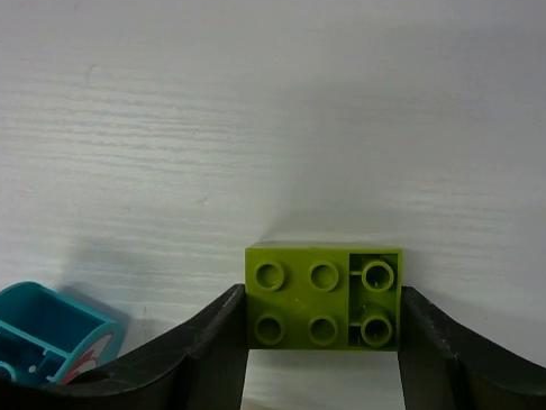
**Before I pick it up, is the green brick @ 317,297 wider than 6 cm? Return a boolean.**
false

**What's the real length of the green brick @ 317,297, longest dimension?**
about 4.6 cm

